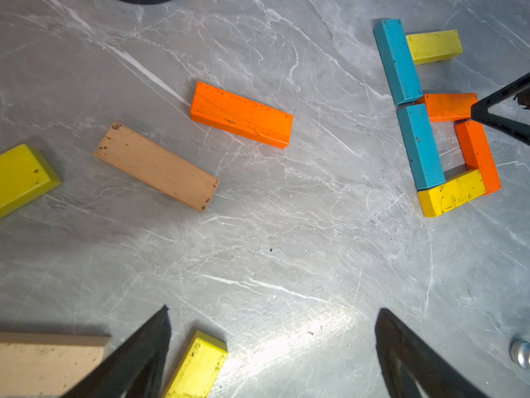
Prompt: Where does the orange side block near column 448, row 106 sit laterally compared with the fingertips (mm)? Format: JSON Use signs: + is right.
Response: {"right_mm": 210}

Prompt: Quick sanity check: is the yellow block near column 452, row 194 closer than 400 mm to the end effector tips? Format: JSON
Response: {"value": true}

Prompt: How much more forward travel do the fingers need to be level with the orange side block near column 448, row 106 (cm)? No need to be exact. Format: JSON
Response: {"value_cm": 22}

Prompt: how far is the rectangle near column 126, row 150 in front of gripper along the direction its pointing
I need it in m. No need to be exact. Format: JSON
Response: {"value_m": 0.10}

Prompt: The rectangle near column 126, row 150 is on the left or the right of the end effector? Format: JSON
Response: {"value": "left"}

